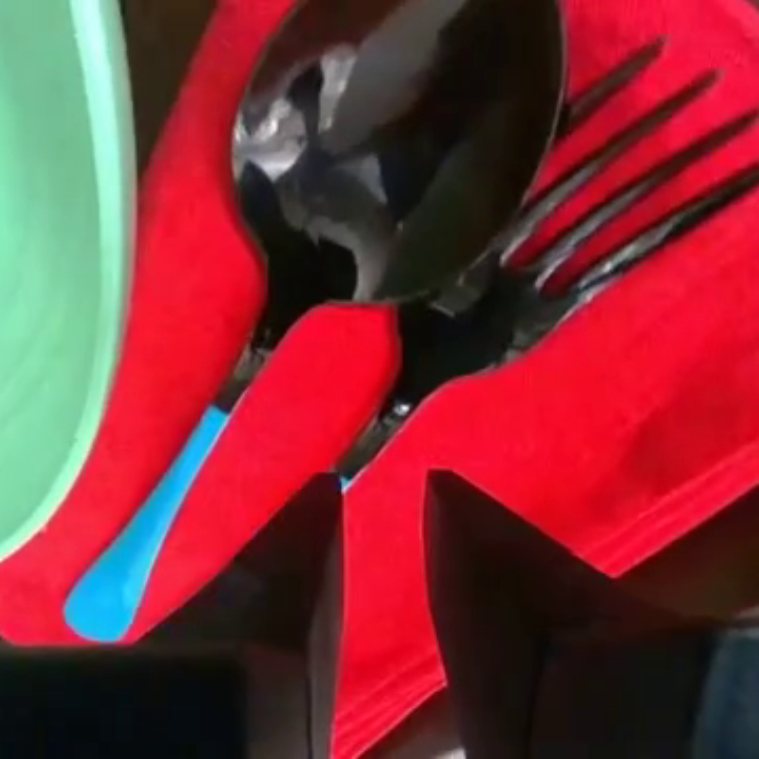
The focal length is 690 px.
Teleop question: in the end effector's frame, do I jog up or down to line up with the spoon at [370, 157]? up
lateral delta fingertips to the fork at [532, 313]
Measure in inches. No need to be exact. right by 1 inch
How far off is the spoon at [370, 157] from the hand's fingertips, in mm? 53 millimetres
